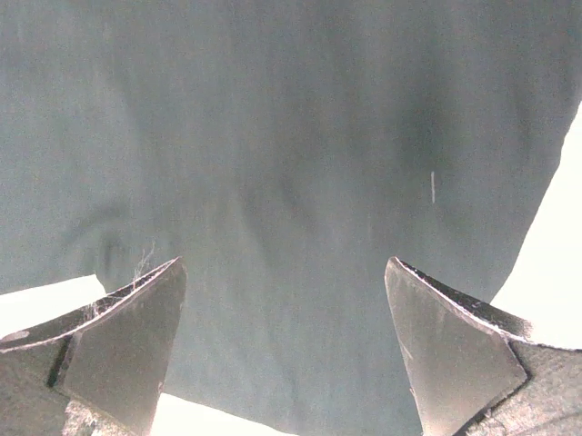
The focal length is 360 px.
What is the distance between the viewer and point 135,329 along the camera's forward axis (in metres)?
0.10

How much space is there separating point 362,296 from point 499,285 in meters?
0.07

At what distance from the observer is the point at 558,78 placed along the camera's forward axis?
152 mm

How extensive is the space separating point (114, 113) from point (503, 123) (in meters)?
0.19

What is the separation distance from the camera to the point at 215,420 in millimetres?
256

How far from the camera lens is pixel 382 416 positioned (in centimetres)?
23.0

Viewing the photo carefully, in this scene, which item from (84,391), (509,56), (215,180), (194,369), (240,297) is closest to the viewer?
(84,391)

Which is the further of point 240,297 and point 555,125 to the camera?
point 240,297

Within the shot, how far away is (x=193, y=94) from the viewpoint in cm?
17.9

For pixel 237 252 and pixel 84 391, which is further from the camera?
pixel 237 252

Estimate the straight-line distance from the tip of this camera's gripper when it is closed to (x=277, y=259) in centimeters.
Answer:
5.4

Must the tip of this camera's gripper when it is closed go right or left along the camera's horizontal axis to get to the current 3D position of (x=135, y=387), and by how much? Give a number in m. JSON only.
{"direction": "left", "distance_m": 0.042}

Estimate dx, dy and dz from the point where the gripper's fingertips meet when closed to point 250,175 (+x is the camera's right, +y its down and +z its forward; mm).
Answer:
(-19, -44, 40)

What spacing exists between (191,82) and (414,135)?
113 mm

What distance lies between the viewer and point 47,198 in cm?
21.4

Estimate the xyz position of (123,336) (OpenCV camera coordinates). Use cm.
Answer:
(-4.4, 3.1, 9.3)

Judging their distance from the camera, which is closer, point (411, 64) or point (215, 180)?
point (411, 64)

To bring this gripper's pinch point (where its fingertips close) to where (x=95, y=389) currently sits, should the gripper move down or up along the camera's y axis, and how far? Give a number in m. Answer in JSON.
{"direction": "down", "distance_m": 0.018}

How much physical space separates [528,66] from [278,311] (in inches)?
6.91

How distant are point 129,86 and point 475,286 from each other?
0.691ft

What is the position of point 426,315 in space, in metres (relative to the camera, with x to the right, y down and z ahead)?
(0.041, 0.029, 0.105)

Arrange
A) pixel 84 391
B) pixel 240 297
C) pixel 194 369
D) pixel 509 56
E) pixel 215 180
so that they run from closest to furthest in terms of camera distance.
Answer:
pixel 84 391 < pixel 509 56 < pixel 215 180 < pixel 240 297 < pixel 194 369

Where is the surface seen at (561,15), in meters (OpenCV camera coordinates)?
(0.111, -0.083, 0.144)

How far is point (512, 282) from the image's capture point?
185mm

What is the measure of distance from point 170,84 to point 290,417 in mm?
223

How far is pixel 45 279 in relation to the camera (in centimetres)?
23.6

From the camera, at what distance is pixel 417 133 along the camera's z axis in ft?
0.55
